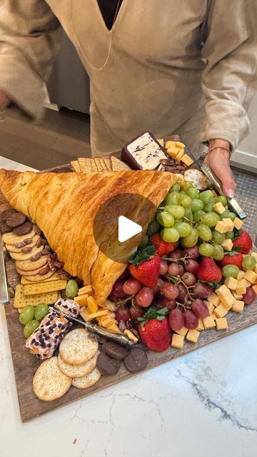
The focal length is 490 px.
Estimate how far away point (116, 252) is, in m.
0.64
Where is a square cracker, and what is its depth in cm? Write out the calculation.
Position in the image: (33, 298)
Endpoints: (14, 298), (57, 298)
Span in pixels = 57 − 14 = 43 px
Actual span ≈ 5.9 cm
Distance = focal length × actual span ÷ span in pixels = 490 × 5.9 ÷ 43 = 67.2 cm
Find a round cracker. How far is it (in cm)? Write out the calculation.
Position in the image: (50, 380)
Endpoints: (50, 400), (51, 357)
Span in pixels = √((51 − 50)² + (400 − 357)²) = 43 px
Actual span ≈ 5.4 cm
Distance = focal length × actual span ÷ span in pixels = 490 × 5.4 ÷ 43 = 61.5 cm
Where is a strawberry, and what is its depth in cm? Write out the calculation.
Position in the image: (155, 330)
Endpoints: (151, 308), (159, 351)
Span in pixels = √((159 − 151)² + (351 − 308)²) = 44 px
Actual span ≈ 5.7 cm
Distance = focal length × actual span ÷ span in pixels = 490 × 5.7 ÷ 44 = 63.5 cm
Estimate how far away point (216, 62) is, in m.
0.71
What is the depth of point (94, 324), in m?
0.64
